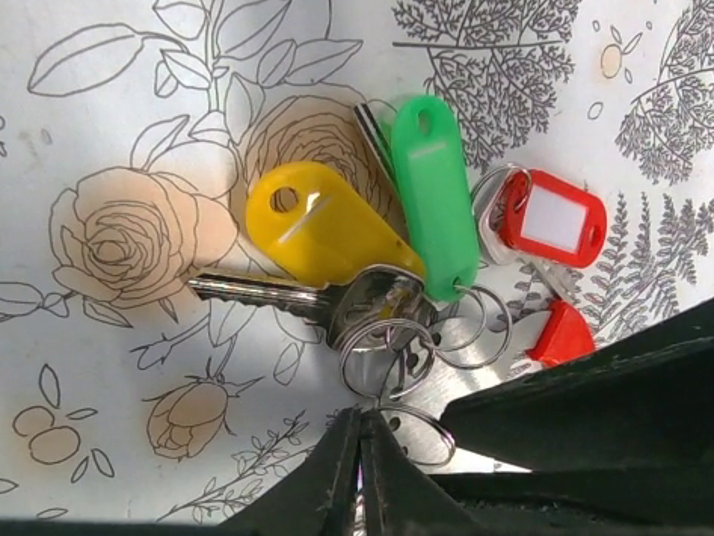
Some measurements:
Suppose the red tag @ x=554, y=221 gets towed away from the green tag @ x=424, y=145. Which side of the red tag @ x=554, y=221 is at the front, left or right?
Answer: right
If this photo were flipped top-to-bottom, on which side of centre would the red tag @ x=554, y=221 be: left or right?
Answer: right
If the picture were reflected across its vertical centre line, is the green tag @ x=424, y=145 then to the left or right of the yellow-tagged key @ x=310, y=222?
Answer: left
